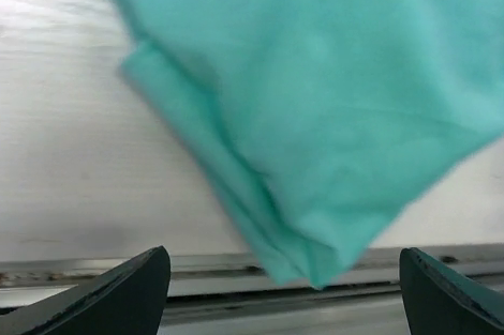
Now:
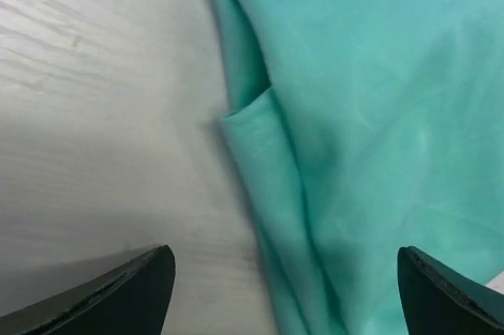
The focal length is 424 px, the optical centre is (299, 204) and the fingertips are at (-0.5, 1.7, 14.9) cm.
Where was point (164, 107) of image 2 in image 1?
[81, 63]
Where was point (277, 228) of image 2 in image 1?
[198, 145]
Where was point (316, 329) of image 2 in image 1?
[266, 227]
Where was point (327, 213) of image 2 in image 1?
[236, 126]
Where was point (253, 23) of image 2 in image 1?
out of view
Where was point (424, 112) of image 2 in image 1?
[308, 19]
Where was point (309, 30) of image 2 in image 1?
out of view
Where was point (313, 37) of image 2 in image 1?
out of view
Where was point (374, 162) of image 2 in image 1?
[266, 74]
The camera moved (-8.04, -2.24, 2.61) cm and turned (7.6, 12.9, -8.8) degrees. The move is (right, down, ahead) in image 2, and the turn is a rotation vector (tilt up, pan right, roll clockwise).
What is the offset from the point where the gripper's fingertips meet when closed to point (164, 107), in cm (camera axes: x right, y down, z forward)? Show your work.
Match in image 1: (81, 63)
Lens distortion: small
Without the rotation = (81, 63) rotated by (-7.6, -12.9, 8.8) degrees = (-20, 65)
Shift in x = -20 - 164 = -184 px
Pixels from centre = -20 - 299 = -319 px
Depth = (focal length × move right - pixels from centre × move ahead) / shift = (424 × (-8.04) - (-319) × 2.61) / (-184) = (-3408.96 - (-832.59)) / (-184) = -2576.37 / (-184) = 14.0 cm
Right of the camera = (x - centre x) × depth / focal length = (164 - 299) × 14.0 / 424 = -4.5 cm
Down from the camera = (y - centre y) × depth / focal length = (107 - 204) × 14.0 / 424 = -3.2 cm
From the fingertips = (right, down, depth) - fingertips = (-4.5, -3.2, 14.0) - (-0.5, 1.7, 14.9) = (-4.0, -4.9, -0.9) cm
If I closed now, would that point be between the fingertips? no
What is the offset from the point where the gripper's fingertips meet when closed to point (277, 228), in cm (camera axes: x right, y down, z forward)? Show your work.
Match in image 1: (198, 145)
Lens distortion: small
Without the rotation = (198, 145) rotated by (-7.6, -12.9, 8.8) degrees = (99, 176)
Shift in x = 99 - 277 = -178 px
Pixels from centre = 99 - 299 = -200 px
Depth = (focal length × move right - pixels from centre × move ahead) / shift = (424 × (-8.04) - (-200) × 2.61) / (-178) = (-3408.96 - (-522)) / (-178) = -2886.96 / (-178) = 16.2 cm
Right of the camera = (x - centre x) × depth / focal length = (277 - 299) × 16.2 / 424 = -0.8 cm
Down from the camera = (y - centre y) × depth / focal length = (228 - 204) × 16.2 / 424 = 0.9 cm
From the fingertips = (right, down, depth) - fingertips = (-0.8, 0.9, 16.2) - (-0.5, 1.7, 14.9) = (-0.3, -0.8, 1.3) cm
If I closed now, would that point be between the fingertips? maybe
